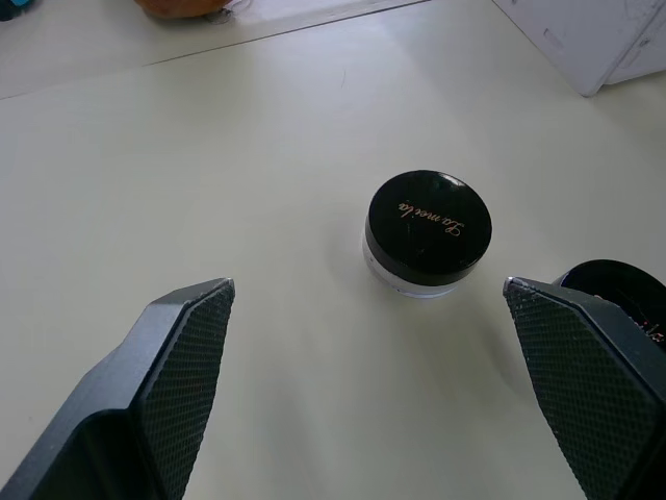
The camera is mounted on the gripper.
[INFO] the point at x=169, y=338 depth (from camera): 6.8 centimetres
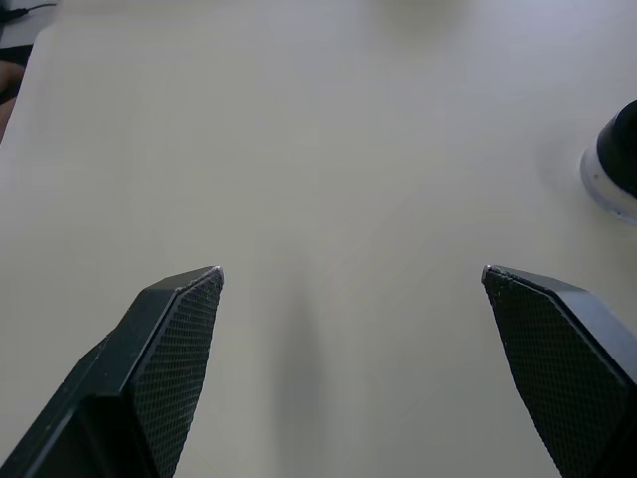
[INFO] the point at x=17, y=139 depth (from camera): 23.9 centimetres
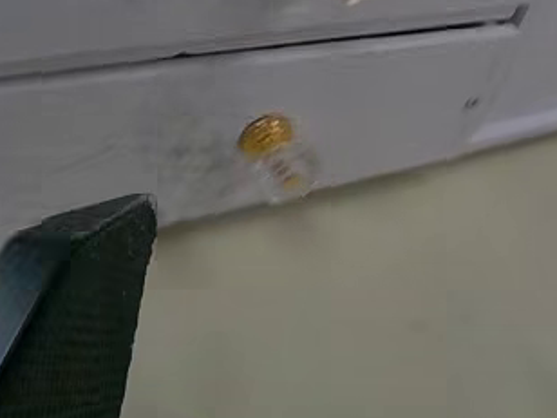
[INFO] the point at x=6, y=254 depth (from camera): 7.7 centimetres
